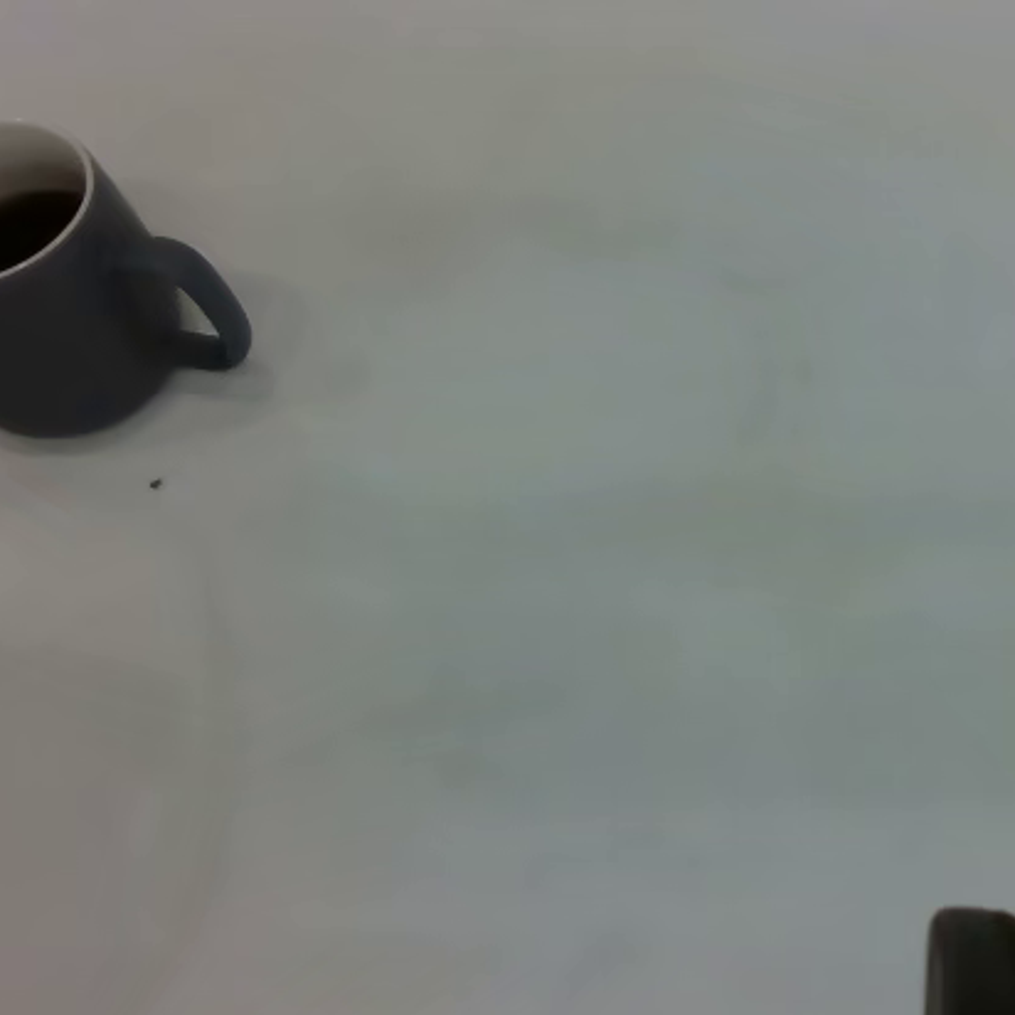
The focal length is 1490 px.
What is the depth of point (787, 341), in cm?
57.2
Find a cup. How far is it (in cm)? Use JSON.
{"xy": [33, 294], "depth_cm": 48.9}
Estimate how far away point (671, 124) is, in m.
0.623
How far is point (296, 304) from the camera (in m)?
0.580
